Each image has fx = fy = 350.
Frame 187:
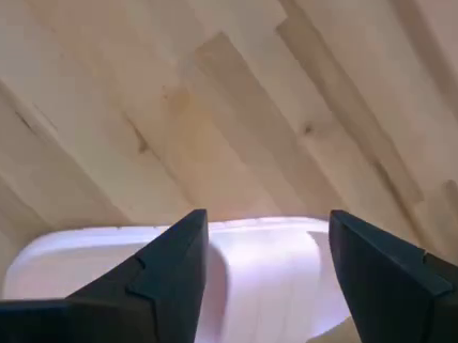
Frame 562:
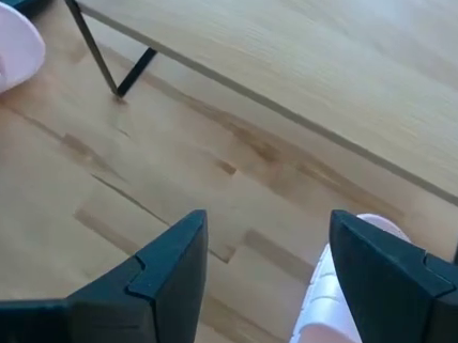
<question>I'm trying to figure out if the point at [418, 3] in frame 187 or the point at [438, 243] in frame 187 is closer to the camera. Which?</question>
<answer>The point at [418, 3] in frame 187</answer>
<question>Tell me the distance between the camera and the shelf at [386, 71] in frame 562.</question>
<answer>245 mm</answer>
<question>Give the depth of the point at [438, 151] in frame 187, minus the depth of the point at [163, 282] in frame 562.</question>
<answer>215 mm</answer>
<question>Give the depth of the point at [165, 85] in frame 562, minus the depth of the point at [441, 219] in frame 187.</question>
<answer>111 mm</answer>
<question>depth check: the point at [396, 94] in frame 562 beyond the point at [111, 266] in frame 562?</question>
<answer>Nope</answer>
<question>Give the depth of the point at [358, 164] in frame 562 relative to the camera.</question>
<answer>380 mm</answer>
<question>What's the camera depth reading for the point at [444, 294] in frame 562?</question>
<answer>59 mm</answer>
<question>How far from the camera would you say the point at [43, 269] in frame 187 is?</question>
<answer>242 mm</answer>
